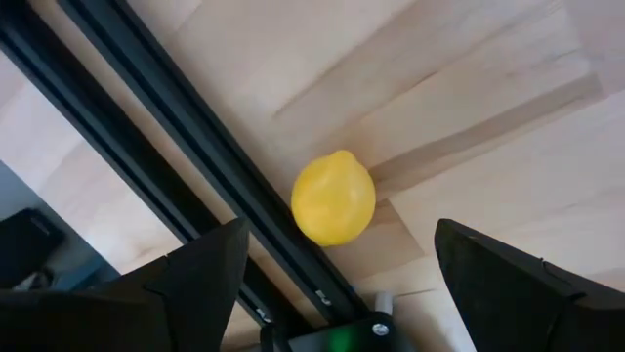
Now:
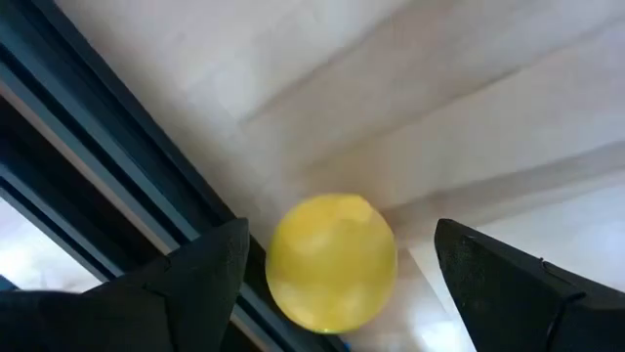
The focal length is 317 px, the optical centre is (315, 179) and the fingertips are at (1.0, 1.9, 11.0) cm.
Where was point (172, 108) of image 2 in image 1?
[229, 108]
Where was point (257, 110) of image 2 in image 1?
[283, 107]
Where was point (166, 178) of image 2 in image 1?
[226, 154]
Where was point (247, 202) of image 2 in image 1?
[278, 170]
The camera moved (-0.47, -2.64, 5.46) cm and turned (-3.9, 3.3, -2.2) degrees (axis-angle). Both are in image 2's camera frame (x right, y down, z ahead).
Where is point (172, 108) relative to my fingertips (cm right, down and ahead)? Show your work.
Match in image 1: (229, 108)
Lens distortion: small
Without the rotation = (229, 108) rotated by (3.9, -3.3, 2.2) degrees = (211, 80)
Parallax in x = 211 - 172 = 39 px
Pixels from centre = 211 - 315 = -104 px
Depth = (focal length * move right - pixels from centre * move ahead) / parallax = (317 * (-0.47) - (-104) * 5.46) / 39 = (-148.99 - (-567.84)) / 39 = 418.85 / 39 = 10.7 cm
Right of the camera = (x - centre x) * depth / focal length = (172 - 315) * 10.7 / 317 = -4.8 cm
Down from the camera = (y - centre y) * depth / focal length = (108 - 179) * 10.7 / 317 = -2.4 cm
From the fingertips = (right, down, depth) - fingertips = (-4.8, -2.4, 10.7) - (1.0, 1.9, 11.0) = (-5.8, -4.3, -0.3) cm
Between the fingers? no
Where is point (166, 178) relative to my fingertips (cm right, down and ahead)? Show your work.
Match in image 1: (226, 154)
Lens distortion: small
Without the rotation = (226, 154) rotated by (3.9, -3.3, 2.2) degrees = (207, 128)
Parallax in y = 128 - 178 = -50 px
Pixels from centre = 128 - 179 = -51 px
Depth = (focal length * move down - pixels from centre * move ahead) / parallax = (317 * (-2.64) - (-51) * 5.46) / (-50) = (-836.88 - (-278.46)) / (-50) = -558.42 / (-50) = 11.2 cm
Right of the camera = (x - centre x) * depth / focal length = (166 - 315) * 11.2 / 317 = -5.3 cm
Down from the camera = (y - centre y) * depth / focal length = (178 - 179) * 11.2 / 317 = 0.0 cm
From the fingertips = (right, down, depth) - fingertips = (-5.3, 0.0, 11.2) - (1.0, 1.9, 11.0) = (-6.3, -1.9, 0.2) cm
Between the fingers? no
